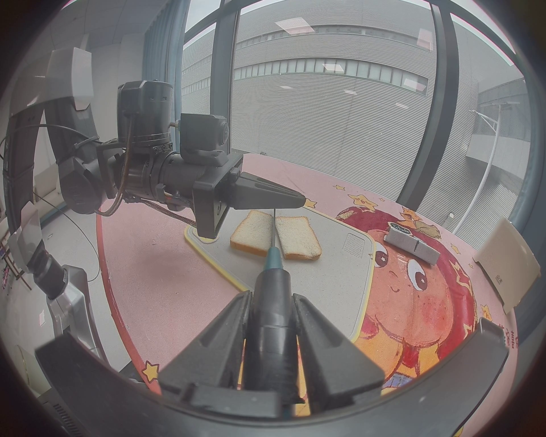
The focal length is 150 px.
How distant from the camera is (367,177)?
0.760 m

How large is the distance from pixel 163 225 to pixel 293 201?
0.211m

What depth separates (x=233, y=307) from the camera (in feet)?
0.226

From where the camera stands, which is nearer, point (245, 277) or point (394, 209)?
point (245, 277)

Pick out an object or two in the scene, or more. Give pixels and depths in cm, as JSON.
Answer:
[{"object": "toasted bread slice", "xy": [252, 232], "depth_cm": 19.8}, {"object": "pale cutting board", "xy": [341, 267], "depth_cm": 17.8}, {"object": "knife blade", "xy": [273, 226], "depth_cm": 20.8}]

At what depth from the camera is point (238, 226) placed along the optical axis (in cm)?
20.4

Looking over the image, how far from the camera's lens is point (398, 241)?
213 millimetres

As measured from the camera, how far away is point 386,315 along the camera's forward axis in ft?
0.411

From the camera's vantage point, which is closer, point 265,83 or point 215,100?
point 265,83

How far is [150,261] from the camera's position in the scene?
0.155 metres

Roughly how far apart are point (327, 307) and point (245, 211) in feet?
0.623

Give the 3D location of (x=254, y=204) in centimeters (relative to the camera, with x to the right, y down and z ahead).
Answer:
(-1.8, -1.4, 14.3)

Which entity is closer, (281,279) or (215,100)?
(281,279)

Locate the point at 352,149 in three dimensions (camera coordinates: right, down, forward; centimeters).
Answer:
(46.1, -39.9, 74.2)

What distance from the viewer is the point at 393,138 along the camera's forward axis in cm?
57.8

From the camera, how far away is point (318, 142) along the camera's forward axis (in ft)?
2.756

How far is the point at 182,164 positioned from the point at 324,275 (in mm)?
190

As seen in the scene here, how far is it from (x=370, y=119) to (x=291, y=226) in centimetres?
82.5
